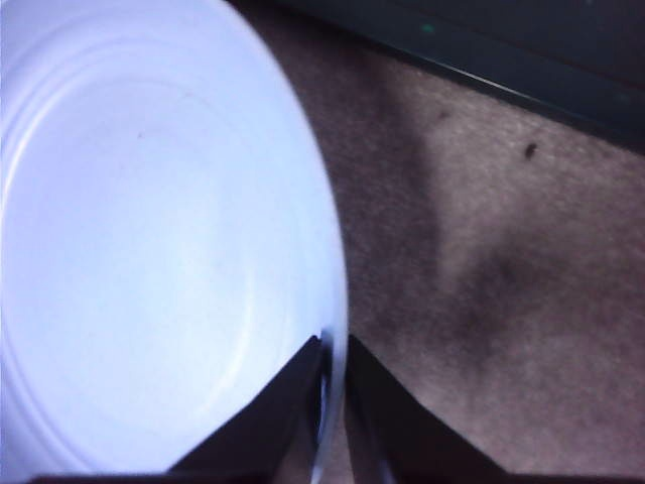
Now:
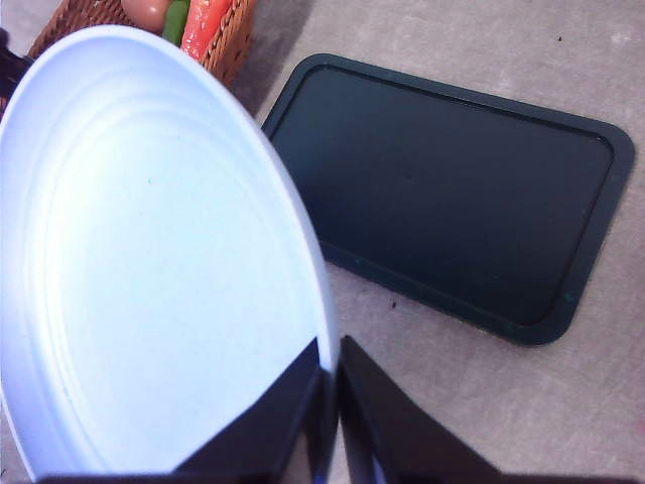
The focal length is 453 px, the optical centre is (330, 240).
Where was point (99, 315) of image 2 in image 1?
out of view
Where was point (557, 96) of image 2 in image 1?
out of view
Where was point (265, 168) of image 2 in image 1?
moved
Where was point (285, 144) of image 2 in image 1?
out of view
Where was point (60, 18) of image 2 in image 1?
out of view
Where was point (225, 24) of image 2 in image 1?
out of view
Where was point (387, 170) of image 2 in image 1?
out of view
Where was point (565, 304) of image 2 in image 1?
out of view
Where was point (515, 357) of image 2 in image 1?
out of view
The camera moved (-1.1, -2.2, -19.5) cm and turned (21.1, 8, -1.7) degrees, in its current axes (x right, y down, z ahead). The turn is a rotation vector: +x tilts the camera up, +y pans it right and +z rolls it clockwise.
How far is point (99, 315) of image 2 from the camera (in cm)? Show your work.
Match in image 1: out of view, so can't triangulate
Depth ≈ 19.6 cm
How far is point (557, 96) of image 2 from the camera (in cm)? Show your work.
Match in image 1: out of view, so can't triangulate
Depth ≈ 33.0 cm
